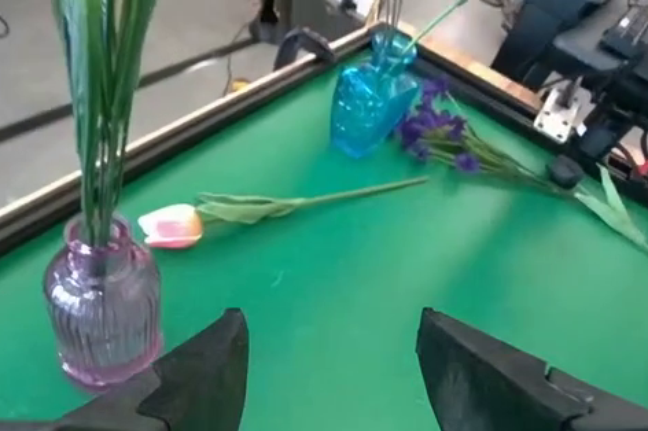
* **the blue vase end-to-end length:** 126 mm
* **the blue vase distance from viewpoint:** 447 mm
